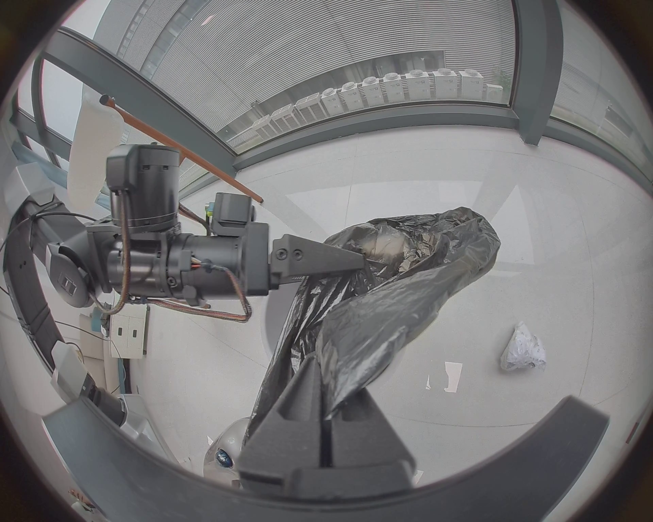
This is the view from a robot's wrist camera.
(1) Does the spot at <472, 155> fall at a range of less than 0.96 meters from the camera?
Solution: yes
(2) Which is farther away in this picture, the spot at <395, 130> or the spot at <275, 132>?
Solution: spot at <275, 132>
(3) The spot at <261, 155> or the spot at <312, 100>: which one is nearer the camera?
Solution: spot at <312, 100>
